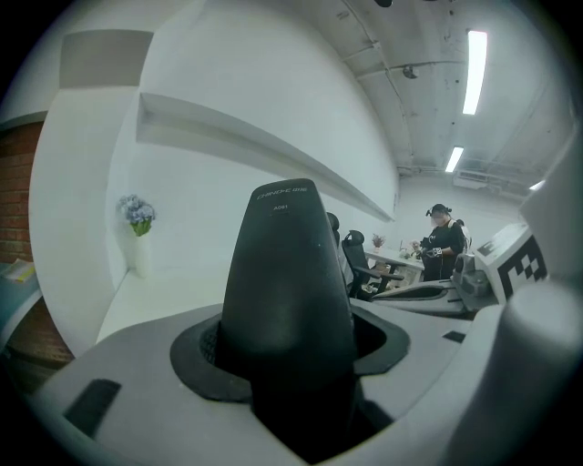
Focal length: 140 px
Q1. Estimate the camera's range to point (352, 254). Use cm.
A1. 133 cm, roughly.

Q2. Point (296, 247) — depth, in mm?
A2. Around 80 mm.

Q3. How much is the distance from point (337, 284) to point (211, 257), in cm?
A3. Somewhere around 76 cm.

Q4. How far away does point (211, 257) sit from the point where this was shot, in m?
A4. Somewhere near 0.67 m.

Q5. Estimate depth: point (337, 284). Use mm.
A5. Close to 64 mm.

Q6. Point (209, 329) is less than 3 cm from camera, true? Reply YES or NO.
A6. NO

